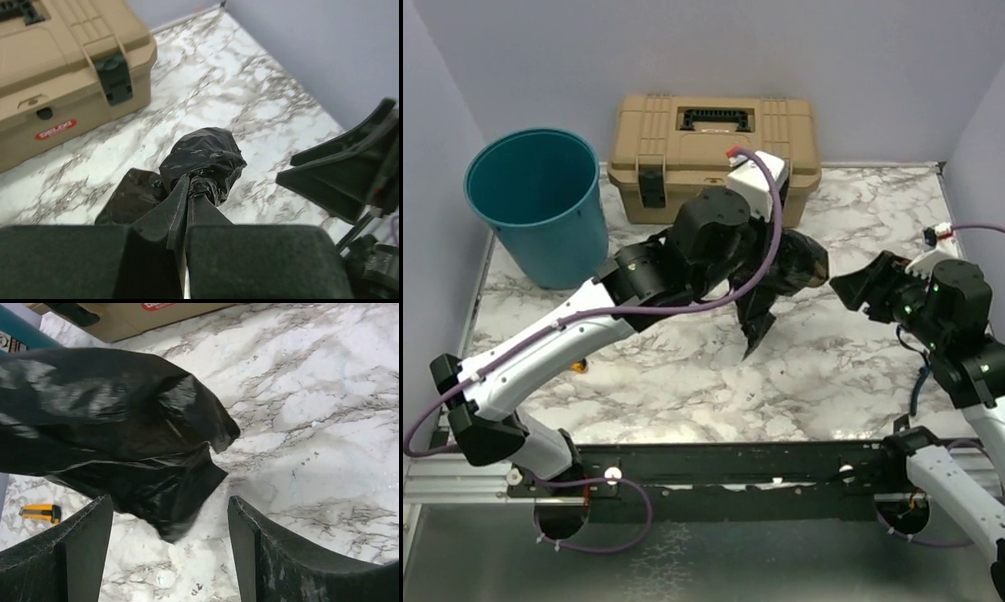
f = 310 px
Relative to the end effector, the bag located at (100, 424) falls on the left.
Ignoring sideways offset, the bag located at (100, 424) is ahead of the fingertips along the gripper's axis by 0.060 m.
